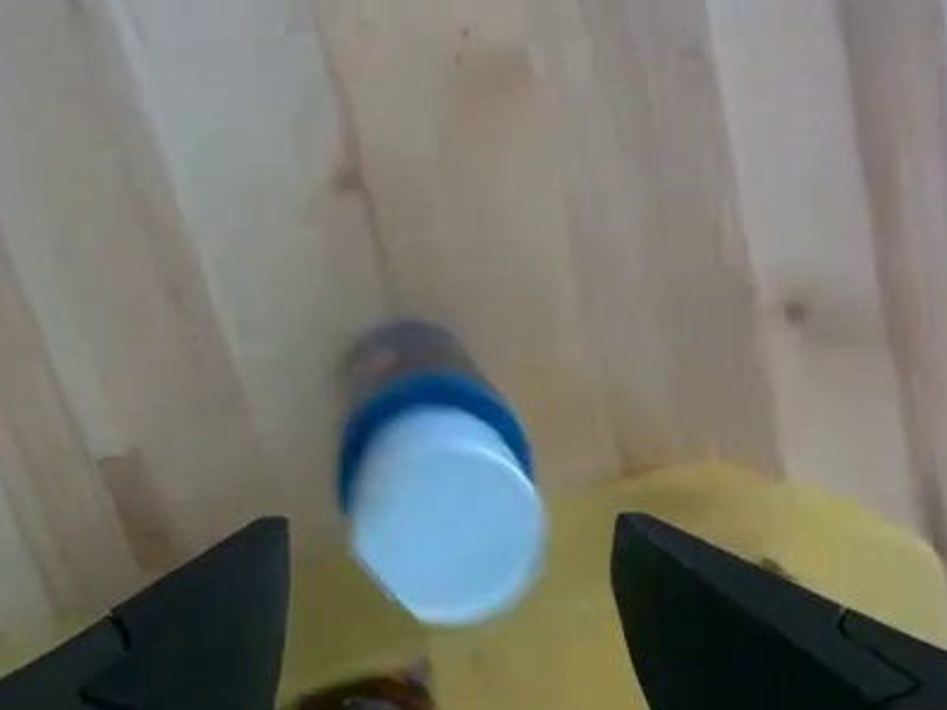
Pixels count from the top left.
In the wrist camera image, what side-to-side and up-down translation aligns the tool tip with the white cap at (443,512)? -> Left 0.4 centimeters, up 0.6 centimeters
